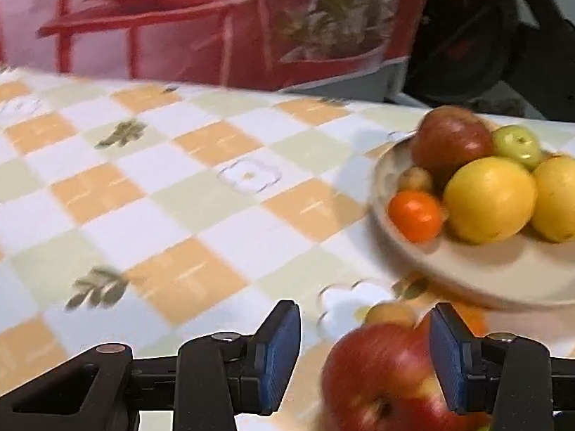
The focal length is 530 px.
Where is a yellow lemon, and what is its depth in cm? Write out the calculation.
Position in the image: (491, 195)
Endpoints: (479, 159), (502, 240)
Apparent size = sqrt((502 - 479)^2 + (240 - 159)^2) = 84 px
True size: about 5.4 cm
Depth = focal length * true size / apparent size = 530 * 5.4 / 84 = 34.1 cm
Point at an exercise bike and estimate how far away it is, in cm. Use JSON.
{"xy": [476, 43], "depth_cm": 137.8}
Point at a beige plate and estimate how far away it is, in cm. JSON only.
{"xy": [526, 271], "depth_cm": 33.7}
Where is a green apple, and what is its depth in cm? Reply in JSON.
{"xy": [514, 141], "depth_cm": 40.0}
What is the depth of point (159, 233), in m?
0.321
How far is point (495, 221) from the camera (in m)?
0.324
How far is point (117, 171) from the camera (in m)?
0.364
